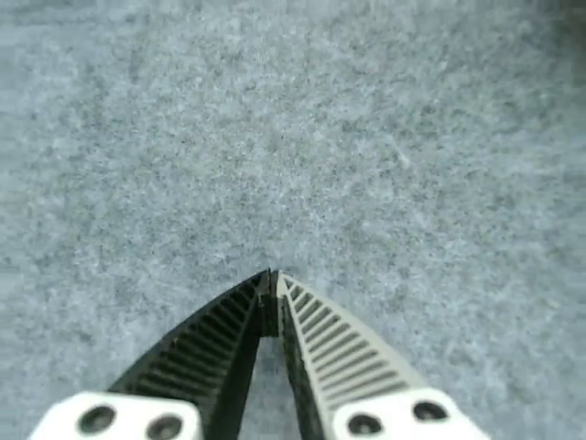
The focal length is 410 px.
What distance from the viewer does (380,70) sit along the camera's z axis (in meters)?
0.13

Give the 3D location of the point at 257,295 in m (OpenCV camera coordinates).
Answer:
(-0.010, 0.021, 0.115)

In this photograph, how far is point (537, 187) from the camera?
0.12m

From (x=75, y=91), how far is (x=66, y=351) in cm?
9.0

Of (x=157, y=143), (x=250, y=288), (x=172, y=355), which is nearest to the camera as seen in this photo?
(x=172, y=355)

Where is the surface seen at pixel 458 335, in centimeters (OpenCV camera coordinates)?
(4.9, 3.4, 12.1)

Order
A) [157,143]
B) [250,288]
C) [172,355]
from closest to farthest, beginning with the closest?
[172,355] → [250,288] → [157,143]

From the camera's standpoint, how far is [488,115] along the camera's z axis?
124mm

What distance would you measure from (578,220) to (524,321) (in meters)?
0.03

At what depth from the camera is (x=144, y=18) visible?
14.4cm

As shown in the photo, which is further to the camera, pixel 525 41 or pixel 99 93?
pixel 99 93

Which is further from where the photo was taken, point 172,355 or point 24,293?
point 24,293

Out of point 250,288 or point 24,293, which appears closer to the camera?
point 250,288

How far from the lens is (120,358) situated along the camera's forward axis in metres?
0.14

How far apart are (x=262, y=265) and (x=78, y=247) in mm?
65

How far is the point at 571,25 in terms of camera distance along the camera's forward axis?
12.2cm

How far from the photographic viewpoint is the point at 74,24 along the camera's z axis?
0.489 feet

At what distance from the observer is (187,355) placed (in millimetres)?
91

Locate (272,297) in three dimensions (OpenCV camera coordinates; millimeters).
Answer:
(-6, 23, 119)

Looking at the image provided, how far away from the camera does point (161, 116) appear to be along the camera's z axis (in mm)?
141

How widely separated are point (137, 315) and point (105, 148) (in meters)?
0.06

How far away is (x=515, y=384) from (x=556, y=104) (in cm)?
8.2

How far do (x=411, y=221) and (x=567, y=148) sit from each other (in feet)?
0.16
